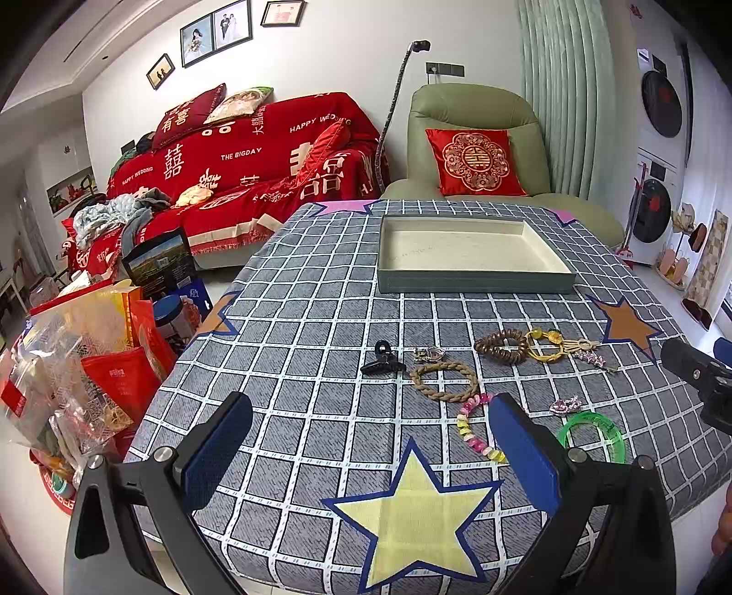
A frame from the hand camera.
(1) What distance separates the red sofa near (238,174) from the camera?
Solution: Approx. 151.3 cm.
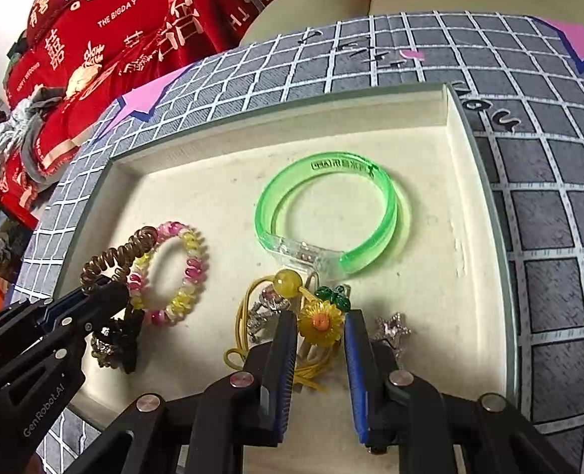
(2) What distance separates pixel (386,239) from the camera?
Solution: Approx. 14.3 cm.
